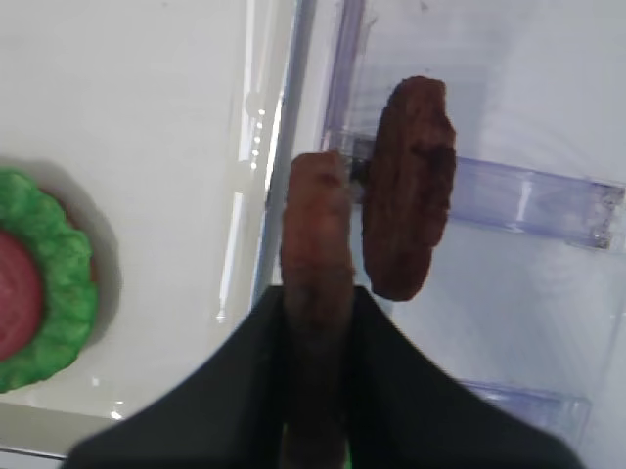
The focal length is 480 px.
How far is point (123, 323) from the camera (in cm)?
26.4
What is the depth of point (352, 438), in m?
0.10
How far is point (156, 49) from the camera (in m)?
0.23
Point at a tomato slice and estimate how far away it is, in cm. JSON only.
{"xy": [21, 278], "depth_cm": 22.2}
